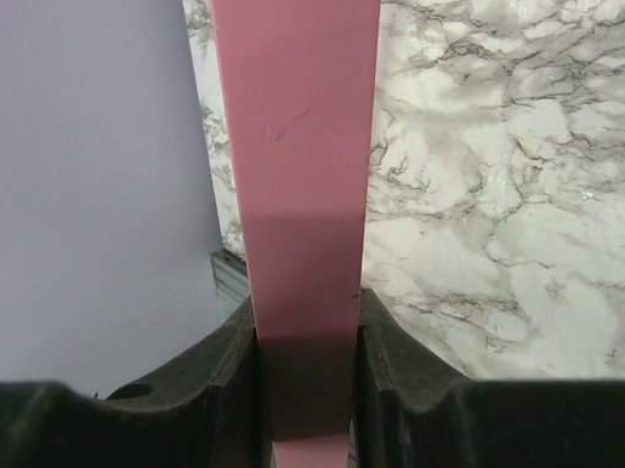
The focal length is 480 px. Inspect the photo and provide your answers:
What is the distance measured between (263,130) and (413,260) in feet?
1.283

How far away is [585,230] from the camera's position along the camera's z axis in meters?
0.306

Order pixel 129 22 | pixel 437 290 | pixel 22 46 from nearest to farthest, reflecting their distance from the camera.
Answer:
pixel 437 290
pixel 22 46
pixel 129 22

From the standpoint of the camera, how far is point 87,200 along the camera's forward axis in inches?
28.53

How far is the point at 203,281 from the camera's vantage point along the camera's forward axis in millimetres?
878

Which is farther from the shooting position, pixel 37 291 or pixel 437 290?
pixel 37 291

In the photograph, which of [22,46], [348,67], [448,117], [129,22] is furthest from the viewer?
[129,22]

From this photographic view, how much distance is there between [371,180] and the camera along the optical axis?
46.4cm

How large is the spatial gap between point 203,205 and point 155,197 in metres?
0.084

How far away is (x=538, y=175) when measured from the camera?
322 millimetres

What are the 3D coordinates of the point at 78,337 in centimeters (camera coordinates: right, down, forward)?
(-37.2, 16.5, 77.2)

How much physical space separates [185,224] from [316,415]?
74.0 centimetres

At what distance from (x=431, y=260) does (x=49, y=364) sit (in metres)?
0.639

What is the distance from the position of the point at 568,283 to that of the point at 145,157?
2.083ft

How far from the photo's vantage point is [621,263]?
293 mm

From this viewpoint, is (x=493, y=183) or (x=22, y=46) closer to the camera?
(x=493, y=183)

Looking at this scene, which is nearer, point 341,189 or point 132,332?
point 341,189

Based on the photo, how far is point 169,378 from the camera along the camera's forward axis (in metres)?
0.079

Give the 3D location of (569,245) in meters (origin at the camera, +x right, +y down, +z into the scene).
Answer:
(0.177, 0.008, 0.318)

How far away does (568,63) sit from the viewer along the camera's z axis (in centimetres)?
28.4

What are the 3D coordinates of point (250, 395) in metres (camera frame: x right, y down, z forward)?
(-0.012, 0.031, 0.092)

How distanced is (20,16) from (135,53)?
0.144 m

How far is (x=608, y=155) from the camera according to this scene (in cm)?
28.1
